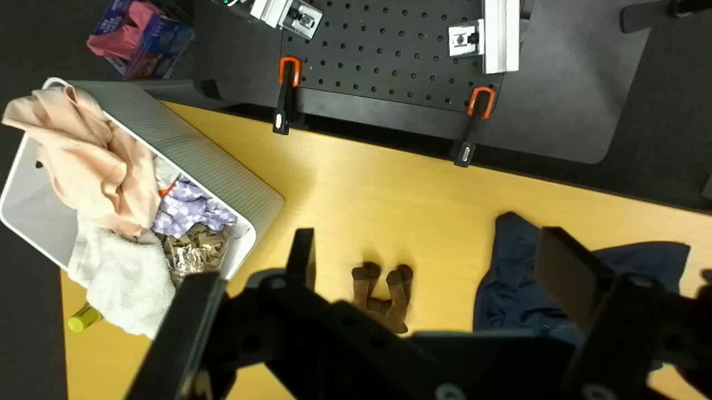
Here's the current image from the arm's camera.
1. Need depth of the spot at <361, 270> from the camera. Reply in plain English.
2.4 feet or so.
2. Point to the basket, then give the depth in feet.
<217, 150>, 2.3 feet
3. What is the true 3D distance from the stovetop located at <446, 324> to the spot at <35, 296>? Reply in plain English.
No stovetop in view, so I can't say.
